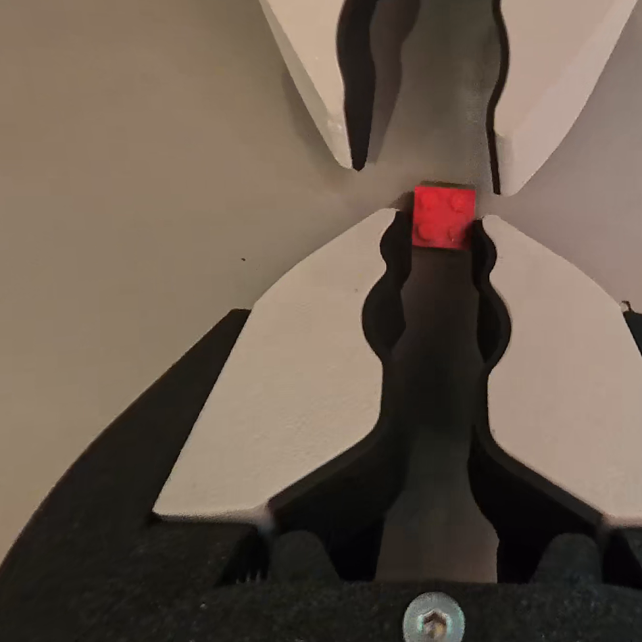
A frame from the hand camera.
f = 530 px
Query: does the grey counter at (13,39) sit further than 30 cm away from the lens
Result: No.
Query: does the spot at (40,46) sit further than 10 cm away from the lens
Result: Yes.
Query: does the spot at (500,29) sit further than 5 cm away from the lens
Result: Yes.
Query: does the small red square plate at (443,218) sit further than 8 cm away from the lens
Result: Yes.
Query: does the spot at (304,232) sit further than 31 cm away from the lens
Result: No.
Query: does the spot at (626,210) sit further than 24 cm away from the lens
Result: No.
